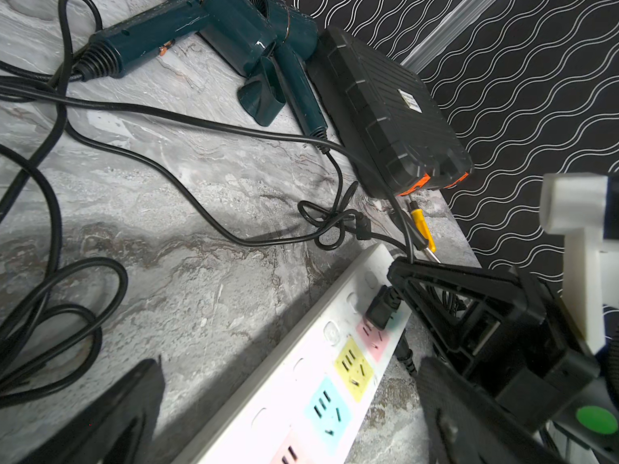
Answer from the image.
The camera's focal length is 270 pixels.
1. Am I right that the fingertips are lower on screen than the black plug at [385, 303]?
yes
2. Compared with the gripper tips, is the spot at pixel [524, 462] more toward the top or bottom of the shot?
bottom
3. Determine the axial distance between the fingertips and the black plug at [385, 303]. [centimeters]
13.6
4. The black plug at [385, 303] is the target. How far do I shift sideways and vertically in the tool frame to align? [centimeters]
9.0 to the right and 9.6 down
